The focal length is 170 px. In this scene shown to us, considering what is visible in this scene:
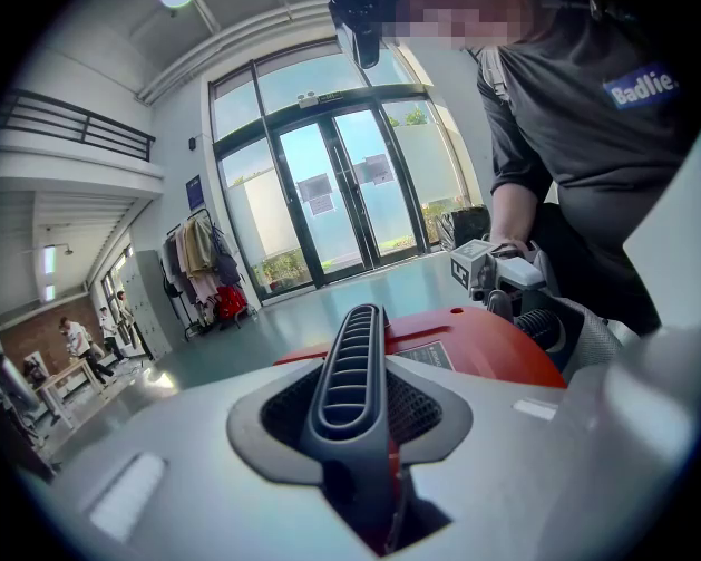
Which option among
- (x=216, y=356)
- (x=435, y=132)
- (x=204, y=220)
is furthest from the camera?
(x=435, y=132)

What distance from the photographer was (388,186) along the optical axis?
201.8 cm

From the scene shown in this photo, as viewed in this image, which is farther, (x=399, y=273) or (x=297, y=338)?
(x=399, y=273)

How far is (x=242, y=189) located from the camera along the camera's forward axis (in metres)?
1.936

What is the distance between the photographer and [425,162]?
1.935 m

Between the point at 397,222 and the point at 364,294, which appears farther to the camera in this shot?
the point at 397,222

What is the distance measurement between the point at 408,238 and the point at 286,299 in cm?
186.1

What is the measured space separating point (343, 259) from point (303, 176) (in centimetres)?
123.0

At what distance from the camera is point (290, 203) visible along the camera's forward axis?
1.985m

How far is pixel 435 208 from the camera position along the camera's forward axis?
6.901 feet

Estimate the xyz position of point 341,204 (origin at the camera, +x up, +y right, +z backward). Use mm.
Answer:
(985, -115, -2058)

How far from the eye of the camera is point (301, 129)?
1764 mm

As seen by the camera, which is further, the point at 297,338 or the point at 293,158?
the point at 293,158

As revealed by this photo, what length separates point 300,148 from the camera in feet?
6.032

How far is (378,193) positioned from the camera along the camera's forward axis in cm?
203.6

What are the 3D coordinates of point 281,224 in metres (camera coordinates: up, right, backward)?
(0.747, -0.928, -2.092)

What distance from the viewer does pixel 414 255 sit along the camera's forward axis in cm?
225.6

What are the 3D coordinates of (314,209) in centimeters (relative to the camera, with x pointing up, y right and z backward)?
(93.1, -46.5, -205.7)

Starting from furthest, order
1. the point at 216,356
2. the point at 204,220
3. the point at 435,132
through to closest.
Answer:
1. the point at 435,132
2. the point at 204,220
3. the point at 216,356

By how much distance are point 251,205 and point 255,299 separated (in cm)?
131.1

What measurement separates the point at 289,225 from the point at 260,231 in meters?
0.431

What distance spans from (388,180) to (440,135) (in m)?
1.179

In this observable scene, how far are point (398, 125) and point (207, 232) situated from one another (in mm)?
2845
